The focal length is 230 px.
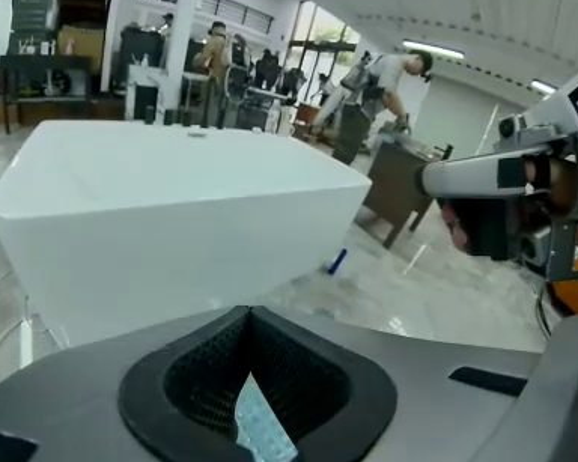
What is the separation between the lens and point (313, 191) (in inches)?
33.38

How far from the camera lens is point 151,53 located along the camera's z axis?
213.7 cm

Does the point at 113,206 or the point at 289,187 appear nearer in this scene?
the point at 113,206

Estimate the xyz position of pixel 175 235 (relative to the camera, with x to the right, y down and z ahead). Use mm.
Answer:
(-291, 18, 543)

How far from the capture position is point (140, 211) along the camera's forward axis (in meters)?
0.433

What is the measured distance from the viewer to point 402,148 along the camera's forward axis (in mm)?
1629

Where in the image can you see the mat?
[265, 426]

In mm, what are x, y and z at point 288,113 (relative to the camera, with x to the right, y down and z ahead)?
(16, -793, 1425)

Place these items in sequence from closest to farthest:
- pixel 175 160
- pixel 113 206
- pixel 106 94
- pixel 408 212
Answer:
1. pixel 113 206
2. pixel 175 160
3. pixel 408 212
4. pixel 106 94

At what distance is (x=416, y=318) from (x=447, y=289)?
0.615 m

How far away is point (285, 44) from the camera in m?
6.644

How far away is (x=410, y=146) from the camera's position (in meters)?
1.762

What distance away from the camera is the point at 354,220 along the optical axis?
2.182 meters

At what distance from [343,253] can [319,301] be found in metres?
0.328

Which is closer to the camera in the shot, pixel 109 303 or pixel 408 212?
pixel 109 303

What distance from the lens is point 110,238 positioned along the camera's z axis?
420mm

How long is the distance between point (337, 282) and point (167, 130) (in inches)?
49.39

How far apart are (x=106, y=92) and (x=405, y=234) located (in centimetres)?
412.1
